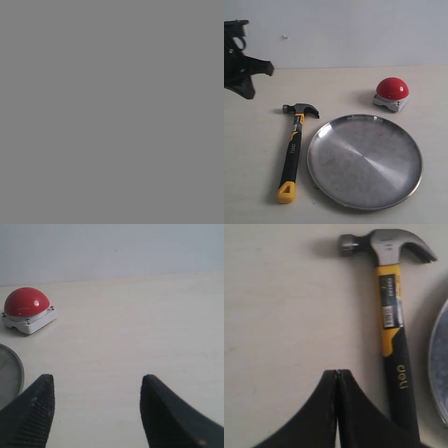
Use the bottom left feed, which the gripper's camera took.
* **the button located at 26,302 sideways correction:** Left: 5.0 inches.
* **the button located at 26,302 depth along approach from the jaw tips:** 12.6 inches.
